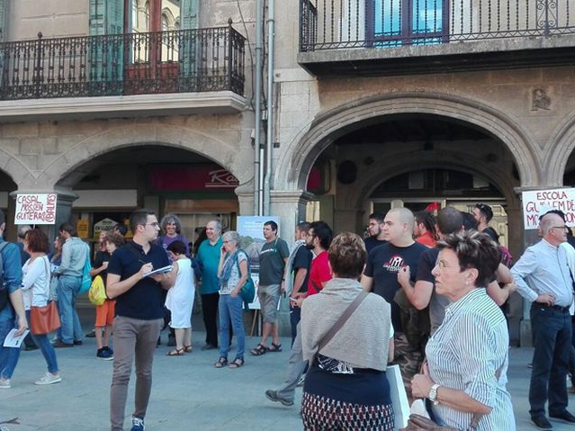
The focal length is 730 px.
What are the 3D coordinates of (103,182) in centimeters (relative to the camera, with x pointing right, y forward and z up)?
(-423, 1705, 77)

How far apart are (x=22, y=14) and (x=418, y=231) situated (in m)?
11.0

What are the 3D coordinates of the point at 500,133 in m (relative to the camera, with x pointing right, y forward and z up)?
(3.38, 11.52, 1.30)

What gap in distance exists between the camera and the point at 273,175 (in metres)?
12.6

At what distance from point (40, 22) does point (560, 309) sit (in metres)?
11.3

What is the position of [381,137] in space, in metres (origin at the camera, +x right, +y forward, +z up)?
(1.94, 15.15, 1.62)

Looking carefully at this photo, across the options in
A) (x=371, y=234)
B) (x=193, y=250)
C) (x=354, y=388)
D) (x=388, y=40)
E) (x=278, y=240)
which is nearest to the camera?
(x=354, y=388)

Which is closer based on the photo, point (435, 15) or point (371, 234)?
point (371, 234)

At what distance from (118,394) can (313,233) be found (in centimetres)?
339

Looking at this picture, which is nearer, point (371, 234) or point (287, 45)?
point (371, 234)

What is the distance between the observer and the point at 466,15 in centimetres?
1174

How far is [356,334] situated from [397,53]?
8.29 m

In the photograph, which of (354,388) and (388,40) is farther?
(388,40)

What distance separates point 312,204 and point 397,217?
1038 centimetres

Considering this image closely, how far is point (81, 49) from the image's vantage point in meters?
13.2

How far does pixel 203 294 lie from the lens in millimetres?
11126

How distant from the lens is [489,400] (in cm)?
289

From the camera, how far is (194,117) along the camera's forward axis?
1300 cm

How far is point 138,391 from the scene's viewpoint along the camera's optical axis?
19.5 feet

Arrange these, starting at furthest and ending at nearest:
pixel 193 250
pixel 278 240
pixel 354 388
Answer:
pixel 193 250
pixel 278 240
pixel 354 388

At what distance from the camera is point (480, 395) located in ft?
9.44

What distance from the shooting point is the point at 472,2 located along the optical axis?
11.6 metres

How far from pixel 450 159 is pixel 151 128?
6079 millimetres
